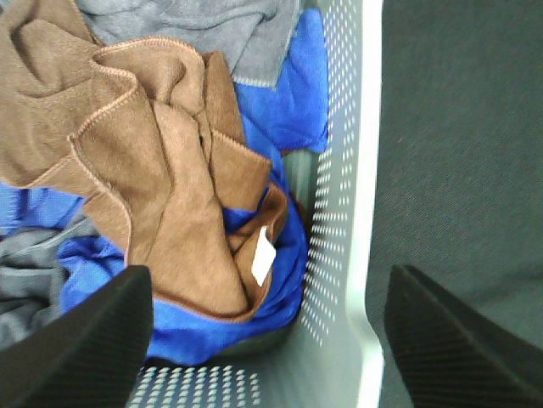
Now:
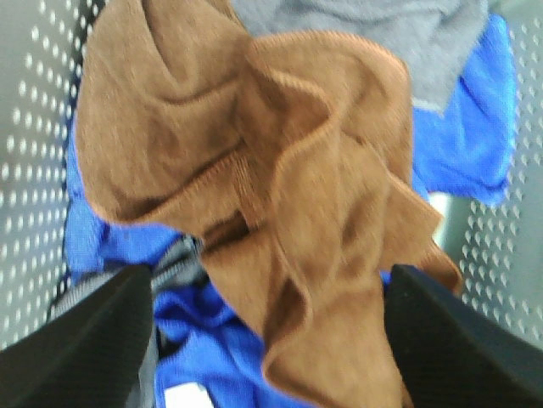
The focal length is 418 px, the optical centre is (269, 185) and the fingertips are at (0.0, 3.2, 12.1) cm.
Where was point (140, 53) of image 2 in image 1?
[11, 68]
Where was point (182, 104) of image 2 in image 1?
[46, 98]
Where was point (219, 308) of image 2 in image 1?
[104, 246]
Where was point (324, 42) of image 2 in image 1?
[149, 45]
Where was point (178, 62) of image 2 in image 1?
[44, 71]
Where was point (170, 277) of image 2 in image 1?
[73, 231]
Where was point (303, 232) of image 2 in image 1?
[117, 166]
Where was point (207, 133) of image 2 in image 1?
[70, 116]
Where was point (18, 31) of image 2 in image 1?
out of view
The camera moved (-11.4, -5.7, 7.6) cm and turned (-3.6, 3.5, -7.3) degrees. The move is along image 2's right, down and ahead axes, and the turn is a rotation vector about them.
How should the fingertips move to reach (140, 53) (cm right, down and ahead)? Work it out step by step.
Match in image 1: (11, 68)
Lens distortion: small
Corrected for the turn = (11, 68) rotated by (3.6, -3.5, 7.3) degrees = (-12, -2)
Parallax in x = -12 - 140 = -152 px
Pixels from centre = -12 - 269 = -281 px
Depth = (focal length * move right - pixels from centre * move ahead) / parallax = (418 * (-11.4) - (-281) * 7.6) / (-152) = (-4765.2 - (-2135.6)) / (-152) = -2629.6 / (-152) = 17.3 cm
Right of the camera = (x - centre x) * depth / focal length = (140 - 269) * 17.3 / 418 = -5.3 cm
Down from the camera = (y - centre y) * depth / focal length = (53 - 185) * 17.3 / 418 = -5.5 cm
From the fingertips = (right, down, depth) - fingertips = (-5.3, -5.5, 17.3) - (0.0, 3.2, 12.1) = (-5.3, -8.7, 5.2) cm
Between the fingers? no
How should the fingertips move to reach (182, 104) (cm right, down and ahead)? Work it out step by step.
Match in image 1: (46, 98)
Lens distortion: small
Corrected for the turn = (46, 98) rotated by (3.6, -3.5, 7.3) degrees = (23, 36)
Parallax in x = 23 - 182 = -159 px
Pixels from centre = 23 - 269 = -246 px
Depth = (focal length * move right - pixels from centre * move ahead) / parallax = (418 * (-11.4) - (-246) * 7.6) / (-159) = (-4765.2 - (-1869.6)) / (-159) = -2895.6 / (-159) = 18.2 cm
Right of the camera = (x - centre x) * depth / focal length = (182 - 269) * 18.2 / 418 = -3.8 cm
Down from the camera = (y - centre y) * depth / focal length = (104 - 185) * 18.2 / 418 = -3.5 cm
From the fingertips = (right, down, depth) - fingertips = (-3.8, -3.5, 18.2) - (0.0, 3.2, 12.1) = (-3.8, -6.7, 6.1) cm
Between the fingers? no
